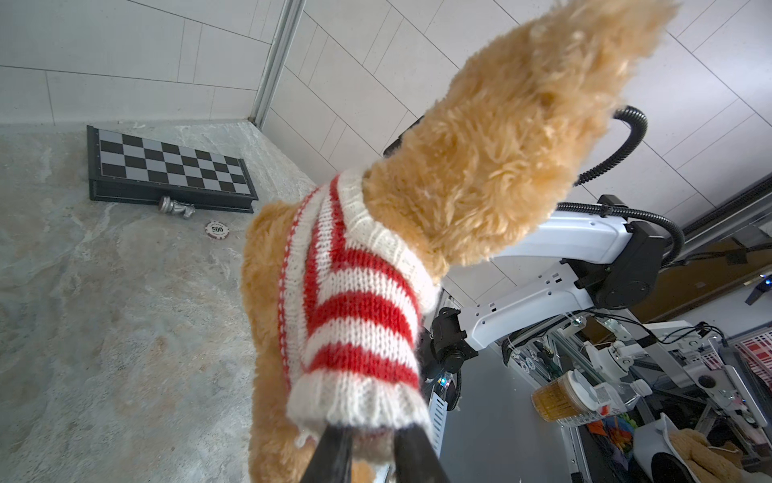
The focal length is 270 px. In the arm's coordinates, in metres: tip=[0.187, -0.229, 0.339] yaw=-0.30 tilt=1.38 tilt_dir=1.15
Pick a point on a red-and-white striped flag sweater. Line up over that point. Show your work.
Red-and-white striped flag sweater: at (358, 290)
Going straight down, the gripper lands at: (370, 413)
Gap right in the image ≈ -0.020 m
Gap up in the image ≈ 0.025 m
Image right, in the arm's axes = (cos(yaw), sin(yaw)) = (cos(-0.30), sin(-0.30)) = (0.955, -0.296)
Image up, in the arm's axes = (-sin(yaw), cos(yaw)) = (0.296, 0.955)
Move = gap right · image right + gap up · image up = -0.020 · (0.955, -0.296) + 0.025 · (0.296, 0.955) = (-0.012, 0.030) m
Goal = tip + move = (0.187, -0.229) + (-0.012, 0.030) = (0.175, -0.199) m
Length of the move = √((-0.012)² + 0.030²) = 0.032 m
Already lined up (within 0.02 m)? 0.032 ≥ 0.02, so no
